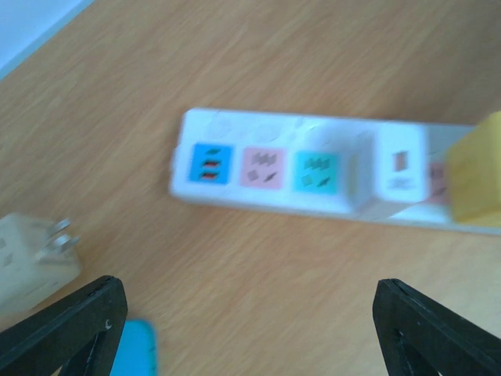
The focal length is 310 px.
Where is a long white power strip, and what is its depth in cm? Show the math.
Location: (318, 166)
Edge pixels: (175, 150), (444, 176)
Apparent size = √((444 − 175)² + (176 − 150)²) = 270 px
True size ≈ 20.9 cm
Distance = focal length × true size ÷ apparent size = 310 × 20.9 ÷ 270 = 24.0 cm
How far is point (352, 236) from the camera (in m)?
0.250
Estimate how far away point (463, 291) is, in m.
0.232
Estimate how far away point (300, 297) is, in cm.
24.2
